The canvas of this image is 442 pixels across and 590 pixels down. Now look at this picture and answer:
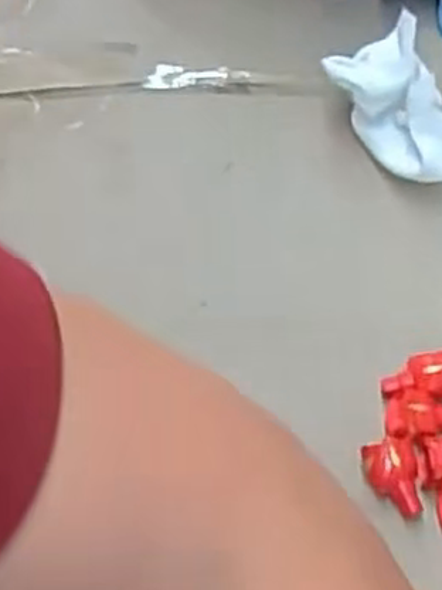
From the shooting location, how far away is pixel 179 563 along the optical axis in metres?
0.190

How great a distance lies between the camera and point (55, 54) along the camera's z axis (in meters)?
0.445

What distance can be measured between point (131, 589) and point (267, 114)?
0.893ft

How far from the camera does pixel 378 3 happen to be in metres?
0.461

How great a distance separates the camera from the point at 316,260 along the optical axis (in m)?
0.385

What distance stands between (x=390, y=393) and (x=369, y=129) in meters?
0.121

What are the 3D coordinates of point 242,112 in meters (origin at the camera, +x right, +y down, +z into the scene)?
(0.009, -0.079, 0.423)

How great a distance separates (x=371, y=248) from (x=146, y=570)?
22.2 centimetres

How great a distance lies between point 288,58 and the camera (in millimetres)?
434

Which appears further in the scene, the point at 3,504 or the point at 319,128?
the point at 319,128

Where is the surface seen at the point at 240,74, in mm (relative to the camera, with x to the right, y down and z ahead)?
(8, -98, 433)

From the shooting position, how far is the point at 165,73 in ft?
1.419

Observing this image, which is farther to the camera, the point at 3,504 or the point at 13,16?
the point at 13,16

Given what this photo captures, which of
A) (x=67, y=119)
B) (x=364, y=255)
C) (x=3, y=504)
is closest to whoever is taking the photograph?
(x=3, y=504)

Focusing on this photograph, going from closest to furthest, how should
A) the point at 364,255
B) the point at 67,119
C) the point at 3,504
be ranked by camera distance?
the point at 3,504, the point at 364,255, the point at 67,119

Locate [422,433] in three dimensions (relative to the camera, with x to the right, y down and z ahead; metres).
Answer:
(0.068, 0.046, 0.333)

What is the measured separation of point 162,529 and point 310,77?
28.1 cm

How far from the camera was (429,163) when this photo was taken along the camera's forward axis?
0.381 metres

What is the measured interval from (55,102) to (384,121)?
0.145 metres

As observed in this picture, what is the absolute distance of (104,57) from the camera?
44.1cm

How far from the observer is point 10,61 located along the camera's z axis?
0.447 meters

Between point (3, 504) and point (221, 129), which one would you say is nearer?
point (3, 504)

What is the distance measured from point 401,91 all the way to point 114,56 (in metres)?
0.133
